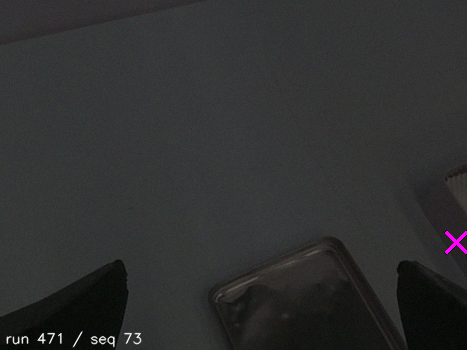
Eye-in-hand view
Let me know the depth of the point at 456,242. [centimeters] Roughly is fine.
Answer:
~38cm
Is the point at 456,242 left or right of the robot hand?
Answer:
right
